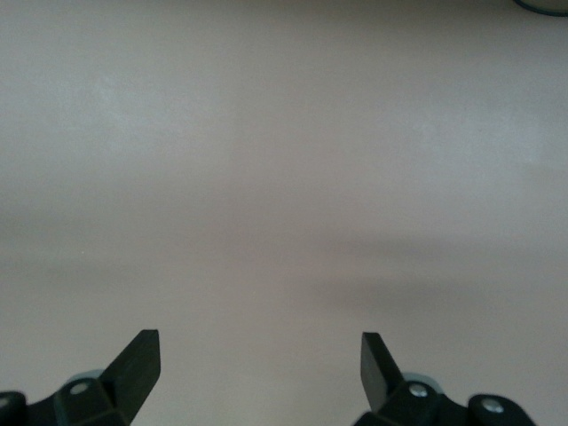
Estimate the camera's range to the surface at column 295, row 286. (in cm)
56.4 cm
depth from camera for the surface at column 350, row 382
(in cm)
59.4 cm
What distance separates the surface at column 169, row 374 from the surface at column 482, row 326? (in cm)
54.3 cm
How far back from the lens is the surface at column 20, row 109? (in cm)
50.3 cm
Could you check if the surface at column 512, row 127 is closer to the camera than 80 cm? Write 1 for yes and 0 for no.
1
Using depth, how far is the surface at column 124, row 274 from the surface at column 350, row 382? (in cm)
42.2 cm
